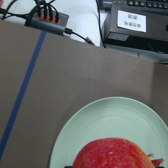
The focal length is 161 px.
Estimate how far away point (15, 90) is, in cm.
29.4
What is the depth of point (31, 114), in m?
0.291
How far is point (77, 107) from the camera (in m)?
0.312
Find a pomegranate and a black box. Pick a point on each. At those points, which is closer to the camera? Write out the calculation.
Pomegranate: pixel (113, 154), depth: about 15.3 cm
Black box: pixel (138, 24), depth: about 43.2 cm
Depths: 15.3 < 43.2
Closer: pomegranate
